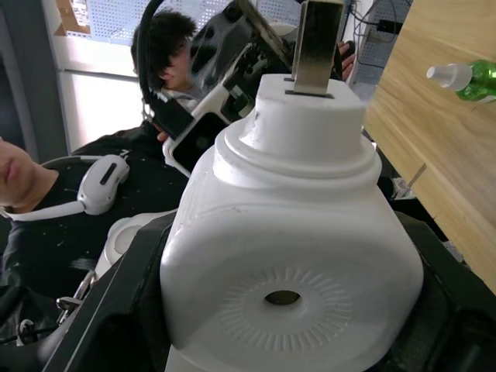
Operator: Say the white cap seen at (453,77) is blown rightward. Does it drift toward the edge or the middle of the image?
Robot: the edge
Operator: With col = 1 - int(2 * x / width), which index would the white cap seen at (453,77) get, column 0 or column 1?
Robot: column 0
